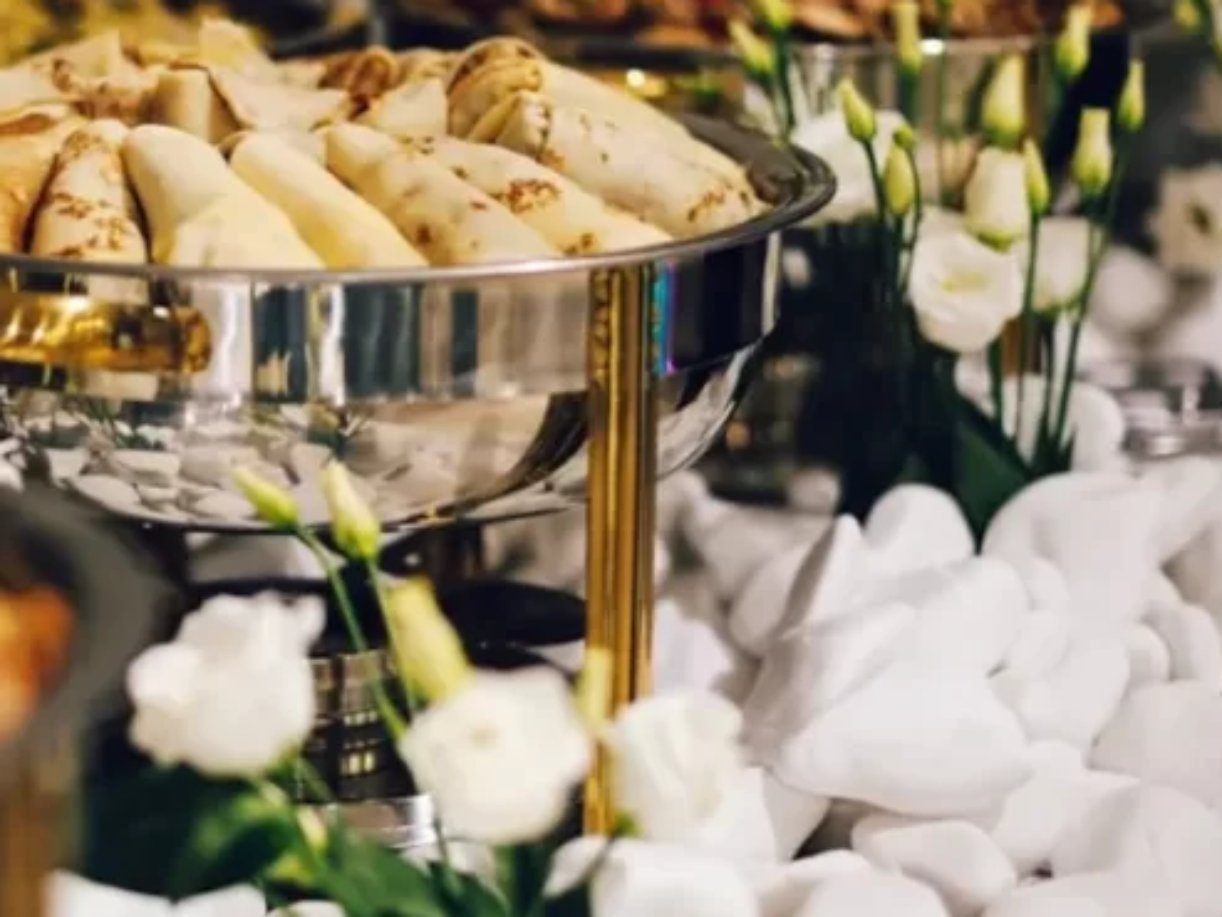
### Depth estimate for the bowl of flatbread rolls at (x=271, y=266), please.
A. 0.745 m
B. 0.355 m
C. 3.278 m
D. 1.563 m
D.

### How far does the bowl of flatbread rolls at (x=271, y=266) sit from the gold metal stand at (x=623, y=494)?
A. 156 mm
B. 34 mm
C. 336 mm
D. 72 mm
A.

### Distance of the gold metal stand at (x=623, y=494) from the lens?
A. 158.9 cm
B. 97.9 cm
A.

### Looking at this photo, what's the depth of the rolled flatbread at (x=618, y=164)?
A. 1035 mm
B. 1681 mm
B.

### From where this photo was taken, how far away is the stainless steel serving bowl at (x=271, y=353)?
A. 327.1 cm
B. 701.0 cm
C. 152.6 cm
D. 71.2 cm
C.

